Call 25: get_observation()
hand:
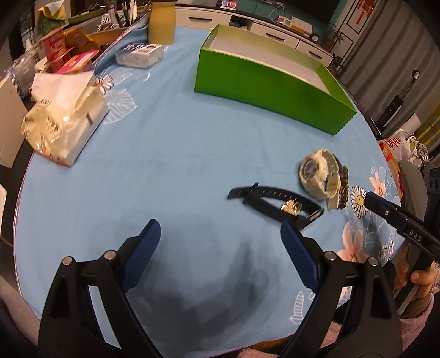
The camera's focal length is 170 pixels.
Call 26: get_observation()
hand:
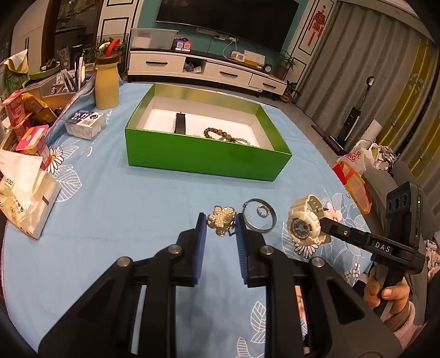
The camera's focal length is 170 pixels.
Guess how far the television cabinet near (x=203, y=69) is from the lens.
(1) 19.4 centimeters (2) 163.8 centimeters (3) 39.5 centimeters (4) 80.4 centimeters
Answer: (2)
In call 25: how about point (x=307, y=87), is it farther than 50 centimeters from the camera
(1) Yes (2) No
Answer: (2)
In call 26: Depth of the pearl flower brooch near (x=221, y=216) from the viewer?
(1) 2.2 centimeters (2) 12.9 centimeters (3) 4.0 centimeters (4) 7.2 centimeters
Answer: (2)
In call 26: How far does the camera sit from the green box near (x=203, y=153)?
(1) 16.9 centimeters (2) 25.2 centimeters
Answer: (2)
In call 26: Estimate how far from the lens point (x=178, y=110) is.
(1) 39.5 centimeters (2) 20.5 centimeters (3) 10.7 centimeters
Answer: (1)
